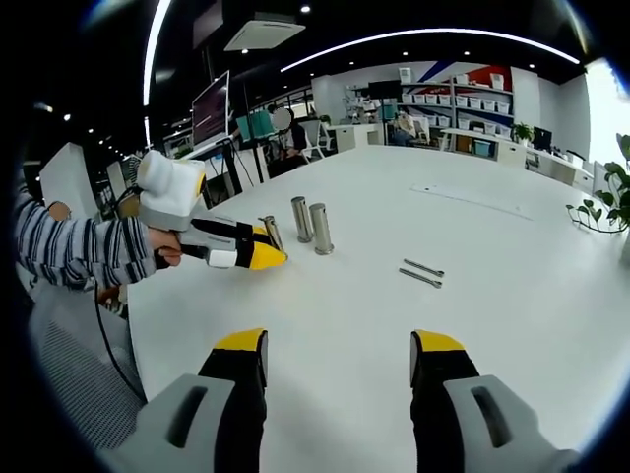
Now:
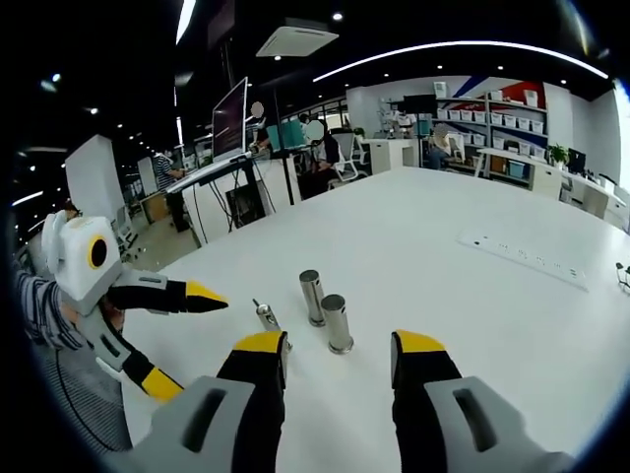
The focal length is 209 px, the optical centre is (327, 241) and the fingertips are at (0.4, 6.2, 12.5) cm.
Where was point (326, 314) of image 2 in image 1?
[312, 226]
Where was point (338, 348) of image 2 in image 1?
[322, 249]
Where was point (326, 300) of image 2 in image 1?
[311, 207]
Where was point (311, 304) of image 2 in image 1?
[300, 228]
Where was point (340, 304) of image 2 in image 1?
[321, 206]
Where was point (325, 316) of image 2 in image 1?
[311, 232]
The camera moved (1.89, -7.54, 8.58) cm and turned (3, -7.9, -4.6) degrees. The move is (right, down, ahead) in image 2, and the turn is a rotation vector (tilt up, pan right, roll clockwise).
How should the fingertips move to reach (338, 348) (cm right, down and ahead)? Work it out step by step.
Same point in image 1: (322, 249)
Lens distortion: too large to triangulate
Depth by eye ≈ 17.9 cm
Right of the camera ≈ 1.0 cm
Down from the camera ≈ 10.1 cm
From the fingertips = (right, down, depth) - fingertips = (1.0, 10.1, 17.9) - (0.4, 6.2, 12.5) = (0.6, 3.9, 5.4) cm
If I closed now, would that point be between the fingertips? no
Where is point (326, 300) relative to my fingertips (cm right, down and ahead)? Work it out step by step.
Same point in image 1: (311, 207)
Lens distortion: small
With the camera's turn undone = (311, 207) rotated by (-3, 7.9, 4.6) degrees = (342, 218)
Parallax in y = 218 - 300 = -82 px
Pixels from centre = 218 - 241 = -23 px
Depth = (focal length × move down - pixels from centre × move ahead) / parallax = (209 × (-7.54) - (-23) × 8.58) / (-82) = (-1575.86 - (-197.34)) / (-82) = -1378.52 / (-82) = 16.8 cm
Right of the camera ≈ -0.1 cm
Down from the camera ≈ 4.9 cm
From the fingertips = (right, down, depth) - fingertips = (-0.1, 4.9, 16.8) - (0.4, 6.2, 12.5) = (-0.5, -1.3, 4.3) cm
If I closed now, would that point be between the fingertips? no
